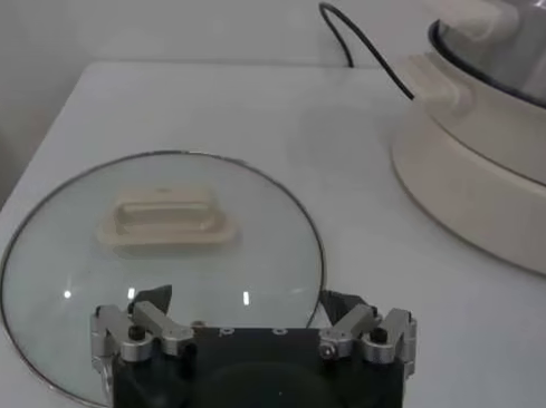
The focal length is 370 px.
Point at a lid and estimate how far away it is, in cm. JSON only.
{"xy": [243, 273], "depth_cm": 32.5}
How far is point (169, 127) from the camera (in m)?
0.50
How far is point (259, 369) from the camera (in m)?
0.14
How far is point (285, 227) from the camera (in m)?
0.37
